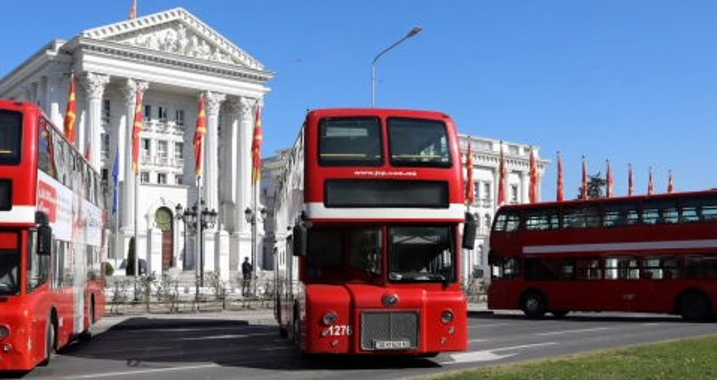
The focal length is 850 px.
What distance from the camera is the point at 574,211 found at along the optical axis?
27265 millimetres

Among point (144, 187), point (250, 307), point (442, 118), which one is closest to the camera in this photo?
point (442, 118)

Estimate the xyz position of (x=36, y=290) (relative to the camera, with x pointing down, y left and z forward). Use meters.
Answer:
(1.46, 4.67, 12.16)

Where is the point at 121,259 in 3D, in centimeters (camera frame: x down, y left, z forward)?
(524, 1782, 6346)

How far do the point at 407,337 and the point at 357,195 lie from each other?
2301 millimetres

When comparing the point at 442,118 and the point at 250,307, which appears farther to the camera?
the point at 250,307

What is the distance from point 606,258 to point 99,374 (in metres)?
18.1

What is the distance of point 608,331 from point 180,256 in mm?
54149

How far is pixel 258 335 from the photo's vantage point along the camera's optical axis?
20.2 meters

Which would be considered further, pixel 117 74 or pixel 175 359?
pixel 117 74

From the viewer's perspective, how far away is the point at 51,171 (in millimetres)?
13089

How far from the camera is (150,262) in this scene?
6376cm

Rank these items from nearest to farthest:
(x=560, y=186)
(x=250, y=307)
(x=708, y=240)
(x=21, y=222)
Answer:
(x=21, y=222), (x=708, y=240), (x=250, y=307), (x=560, y=186)

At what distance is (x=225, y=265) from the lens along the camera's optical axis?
2612 inches

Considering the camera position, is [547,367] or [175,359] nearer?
[547,367]

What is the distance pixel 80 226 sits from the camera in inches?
660

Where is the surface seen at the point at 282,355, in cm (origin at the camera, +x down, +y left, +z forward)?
(303, 140, 1549)

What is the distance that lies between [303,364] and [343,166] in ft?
11.2

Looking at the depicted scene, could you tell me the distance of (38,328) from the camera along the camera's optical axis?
12.2 metres

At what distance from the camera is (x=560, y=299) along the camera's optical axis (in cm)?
2759

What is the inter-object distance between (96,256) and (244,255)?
51802 millimetres

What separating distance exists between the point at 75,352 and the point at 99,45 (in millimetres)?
52546

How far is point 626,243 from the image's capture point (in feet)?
85.4
